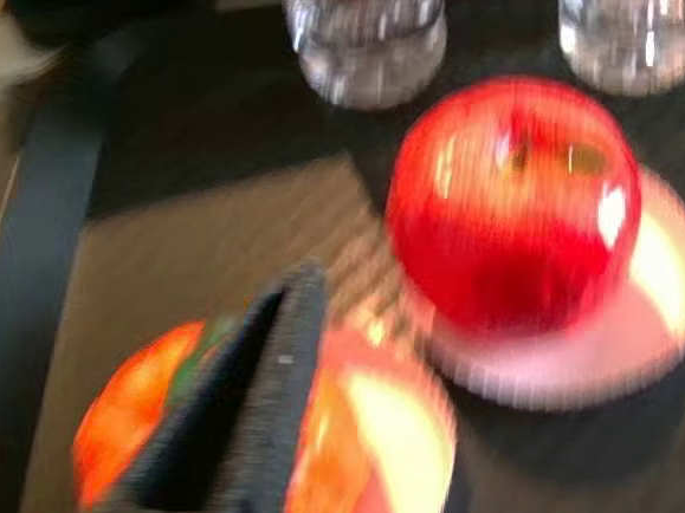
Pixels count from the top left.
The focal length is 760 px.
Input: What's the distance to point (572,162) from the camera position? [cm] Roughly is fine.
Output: about 22 centimetres
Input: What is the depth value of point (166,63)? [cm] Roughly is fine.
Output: about 40 centimetres
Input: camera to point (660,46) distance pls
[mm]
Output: about 303 millimetres
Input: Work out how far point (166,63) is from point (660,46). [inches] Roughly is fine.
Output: about 9 inches
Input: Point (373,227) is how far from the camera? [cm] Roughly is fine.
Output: about 31 centimetres
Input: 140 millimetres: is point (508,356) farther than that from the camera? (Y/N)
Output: Y
